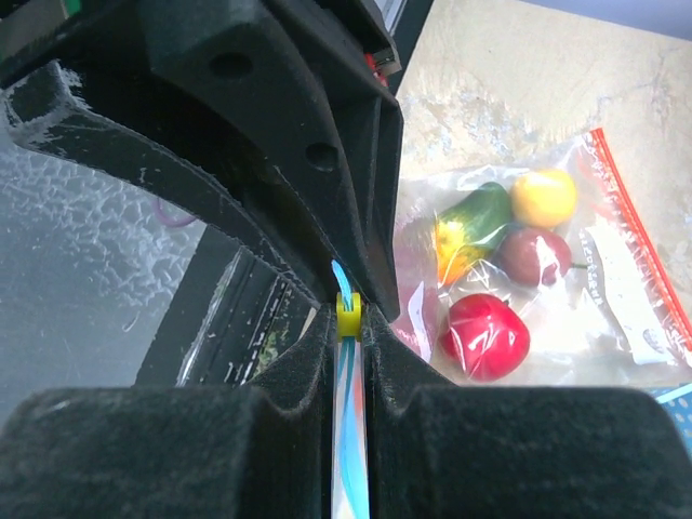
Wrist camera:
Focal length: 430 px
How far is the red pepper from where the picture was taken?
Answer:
The photo places the red pepper at a depth of 36.5 centimeters.
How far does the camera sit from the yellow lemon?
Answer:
In this image, the depth of the yellow lemon is roughly 40.9 centimeters.
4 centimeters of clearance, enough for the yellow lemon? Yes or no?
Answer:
no
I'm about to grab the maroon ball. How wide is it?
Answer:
The span of the maroon ball from edge to edge is 6.9 centimeters.
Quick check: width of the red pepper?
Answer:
For the red pepper, the width is 7.5 centimeters.
